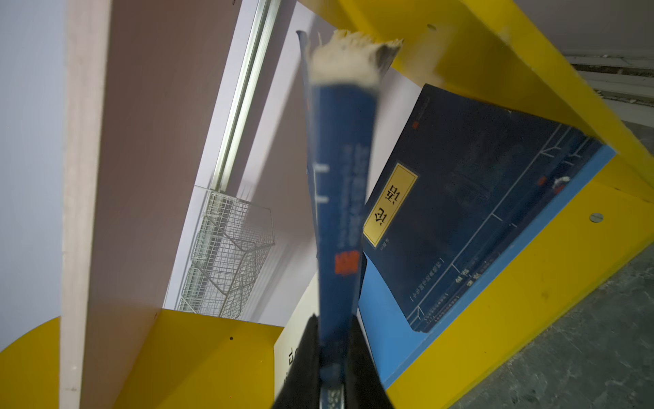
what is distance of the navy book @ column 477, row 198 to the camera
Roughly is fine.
187 millimeters

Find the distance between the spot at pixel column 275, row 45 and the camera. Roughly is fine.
382 millimeters

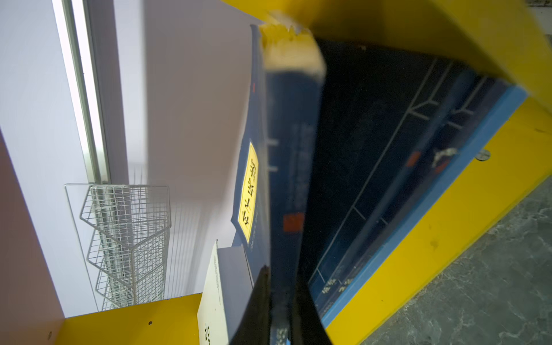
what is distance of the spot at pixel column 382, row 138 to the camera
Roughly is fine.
92 millimeters

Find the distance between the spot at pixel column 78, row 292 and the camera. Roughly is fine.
506 millimeters

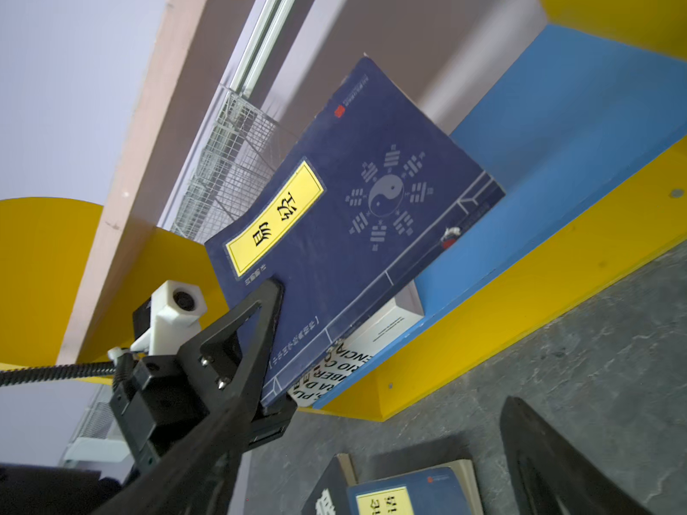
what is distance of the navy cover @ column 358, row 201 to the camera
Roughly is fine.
176 millimeters

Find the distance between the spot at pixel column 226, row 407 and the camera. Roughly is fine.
90 millimeters

